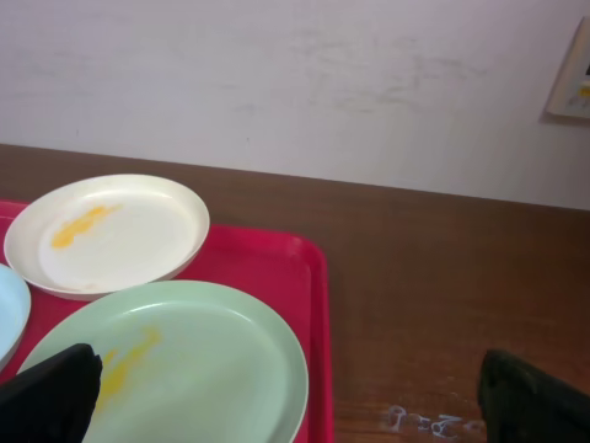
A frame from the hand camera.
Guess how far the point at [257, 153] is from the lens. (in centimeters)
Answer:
60.9cm
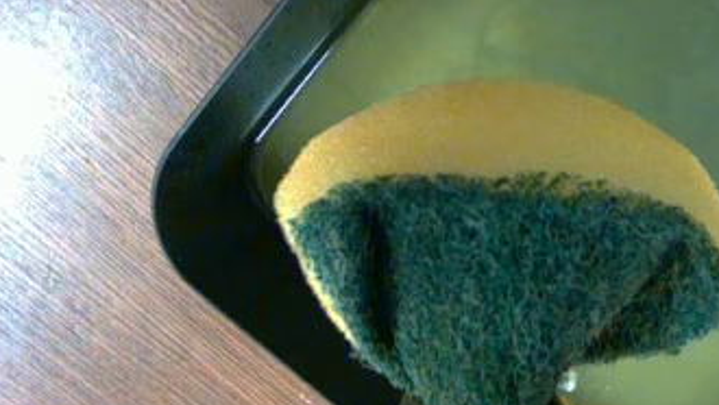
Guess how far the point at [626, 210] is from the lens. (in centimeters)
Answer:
6.8cm
